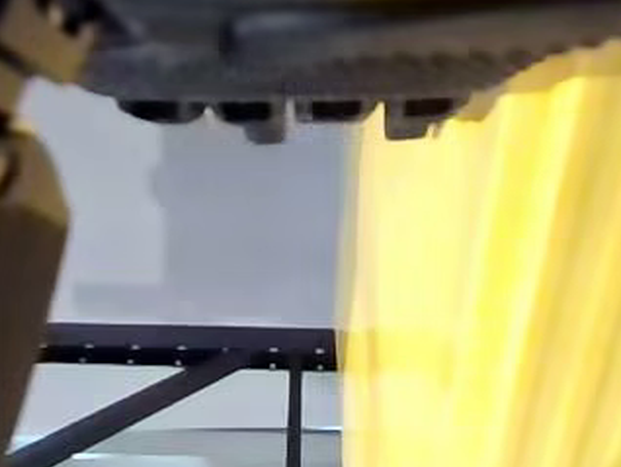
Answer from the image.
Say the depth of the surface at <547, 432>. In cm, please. 13.8 cm
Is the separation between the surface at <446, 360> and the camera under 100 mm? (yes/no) no
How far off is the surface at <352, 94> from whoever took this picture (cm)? 7.9 cm
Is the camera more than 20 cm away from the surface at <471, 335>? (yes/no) no
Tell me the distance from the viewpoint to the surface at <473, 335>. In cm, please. 13.2 cm
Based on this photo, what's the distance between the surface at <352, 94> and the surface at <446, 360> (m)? 0.096 m
